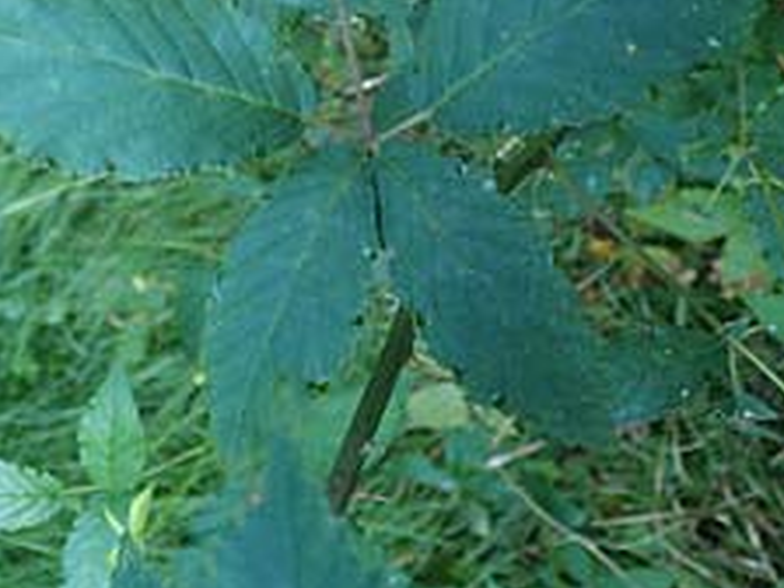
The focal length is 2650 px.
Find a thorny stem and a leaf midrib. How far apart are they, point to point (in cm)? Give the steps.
Thorny stem: at (372, 407), depth ~ 51.4 cm
Leaf midrib: at (575, 8), depth ~ 48.8 cm
Difference in the image plane ~ 8.6 cm
Depth difference = 51.4 - 48.8 = 2.6 cm
Distance = sqrt(difference in the image plane**2 + depth difference**2) = sqrt(8.6**2 + 2.6**2) = 9.0 cm
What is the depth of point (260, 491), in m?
0.382
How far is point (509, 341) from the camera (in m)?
0.483
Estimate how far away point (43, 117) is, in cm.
48.5
